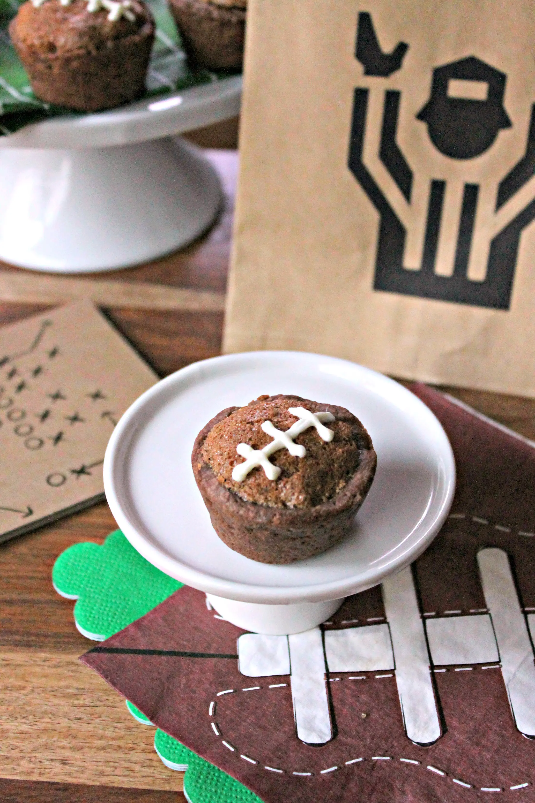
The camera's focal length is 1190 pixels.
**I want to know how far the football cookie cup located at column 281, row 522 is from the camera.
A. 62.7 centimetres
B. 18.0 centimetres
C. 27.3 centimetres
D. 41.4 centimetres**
D

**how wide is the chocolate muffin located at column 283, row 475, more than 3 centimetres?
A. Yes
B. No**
A

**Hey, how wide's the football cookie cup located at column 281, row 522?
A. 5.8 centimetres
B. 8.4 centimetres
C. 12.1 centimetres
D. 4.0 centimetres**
A

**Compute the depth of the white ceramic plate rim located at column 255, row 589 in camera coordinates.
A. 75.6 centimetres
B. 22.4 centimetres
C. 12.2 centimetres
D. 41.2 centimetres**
D

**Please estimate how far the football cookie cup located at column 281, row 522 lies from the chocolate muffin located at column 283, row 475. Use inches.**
0.7 inches

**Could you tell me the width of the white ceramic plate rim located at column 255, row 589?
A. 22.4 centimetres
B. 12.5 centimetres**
B

